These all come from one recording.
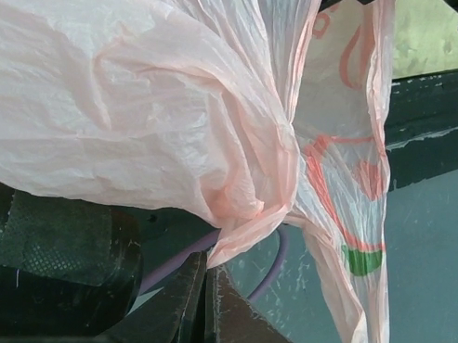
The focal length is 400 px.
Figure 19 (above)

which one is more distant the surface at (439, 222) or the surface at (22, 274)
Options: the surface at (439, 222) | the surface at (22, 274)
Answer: the surface at (439, 222)
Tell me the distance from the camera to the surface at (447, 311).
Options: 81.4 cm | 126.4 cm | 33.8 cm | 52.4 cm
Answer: 52.4 cm
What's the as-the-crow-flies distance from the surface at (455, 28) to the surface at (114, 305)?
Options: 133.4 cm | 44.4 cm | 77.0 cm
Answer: 44.4 cm
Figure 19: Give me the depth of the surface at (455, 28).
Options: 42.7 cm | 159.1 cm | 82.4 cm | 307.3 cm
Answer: 42.7 cm
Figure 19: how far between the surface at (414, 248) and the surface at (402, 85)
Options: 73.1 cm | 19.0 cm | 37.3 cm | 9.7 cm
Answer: 19.0 cm
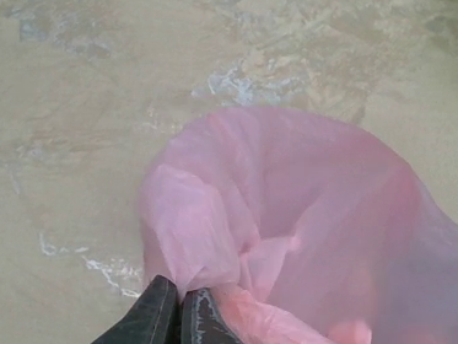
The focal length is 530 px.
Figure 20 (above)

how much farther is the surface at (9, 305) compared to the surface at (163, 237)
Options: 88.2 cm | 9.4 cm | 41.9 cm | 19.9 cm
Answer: 19.9 cm
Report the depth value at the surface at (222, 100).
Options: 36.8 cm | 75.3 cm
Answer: 36.8 cm
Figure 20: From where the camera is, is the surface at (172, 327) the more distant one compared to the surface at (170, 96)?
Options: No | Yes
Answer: No
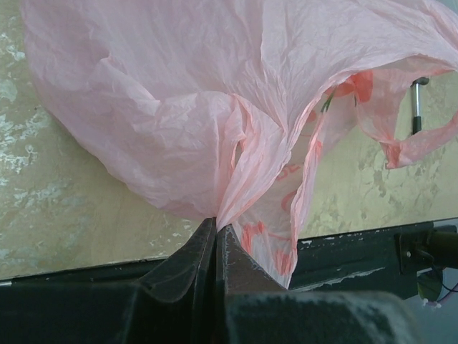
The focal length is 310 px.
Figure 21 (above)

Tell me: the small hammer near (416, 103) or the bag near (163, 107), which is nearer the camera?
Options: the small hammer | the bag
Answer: the bag
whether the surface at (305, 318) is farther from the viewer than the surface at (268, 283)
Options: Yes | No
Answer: No
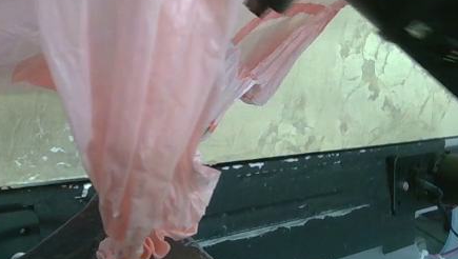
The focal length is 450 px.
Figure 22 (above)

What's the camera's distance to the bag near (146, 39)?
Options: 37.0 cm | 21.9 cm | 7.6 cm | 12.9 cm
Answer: 7.6 cm
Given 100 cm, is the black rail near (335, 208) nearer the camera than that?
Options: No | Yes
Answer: Yes
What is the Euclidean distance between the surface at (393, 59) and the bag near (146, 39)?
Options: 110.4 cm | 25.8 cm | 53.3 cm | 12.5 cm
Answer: 53.3 cm
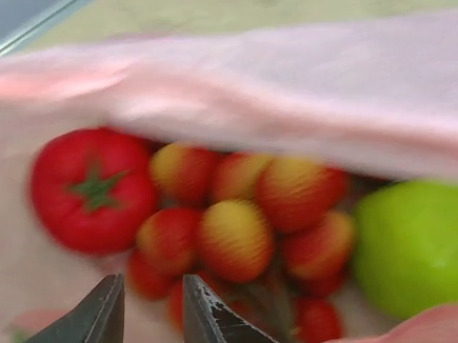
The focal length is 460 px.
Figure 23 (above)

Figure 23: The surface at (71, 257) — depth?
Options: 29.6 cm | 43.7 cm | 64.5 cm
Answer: 29.6 cm
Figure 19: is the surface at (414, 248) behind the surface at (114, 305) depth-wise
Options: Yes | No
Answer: Yes
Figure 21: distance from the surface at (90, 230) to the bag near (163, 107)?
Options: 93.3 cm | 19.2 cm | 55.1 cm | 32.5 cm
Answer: 19.2 cm
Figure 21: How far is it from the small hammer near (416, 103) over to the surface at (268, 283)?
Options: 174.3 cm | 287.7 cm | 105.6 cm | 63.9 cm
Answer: 63.9 cm
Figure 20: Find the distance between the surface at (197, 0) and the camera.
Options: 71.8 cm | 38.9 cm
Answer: 38.9 cm
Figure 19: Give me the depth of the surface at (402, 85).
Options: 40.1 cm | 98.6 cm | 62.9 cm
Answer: 40.1 cm
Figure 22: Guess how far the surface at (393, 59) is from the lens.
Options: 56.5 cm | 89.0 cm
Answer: 56.5 cm
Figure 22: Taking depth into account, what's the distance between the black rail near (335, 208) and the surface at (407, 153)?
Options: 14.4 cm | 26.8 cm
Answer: 14.4 cm
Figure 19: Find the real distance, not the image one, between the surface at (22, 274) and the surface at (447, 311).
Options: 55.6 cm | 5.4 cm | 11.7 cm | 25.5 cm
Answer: 55.6 cm
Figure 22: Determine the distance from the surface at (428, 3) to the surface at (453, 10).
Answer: 0.7 cm.
